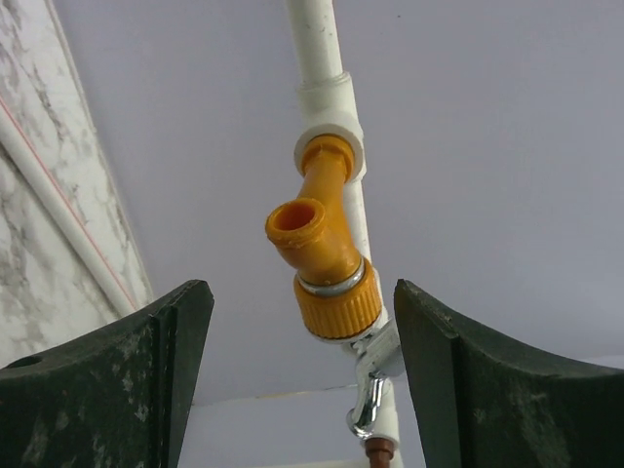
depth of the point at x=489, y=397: 2.6 inches
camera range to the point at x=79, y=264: 20.8 inches
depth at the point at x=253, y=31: 21.8 inches
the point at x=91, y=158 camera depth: 23.1 inches
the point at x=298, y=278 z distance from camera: 6.1 inches
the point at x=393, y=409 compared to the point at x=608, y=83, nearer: the point at x=393, y=409
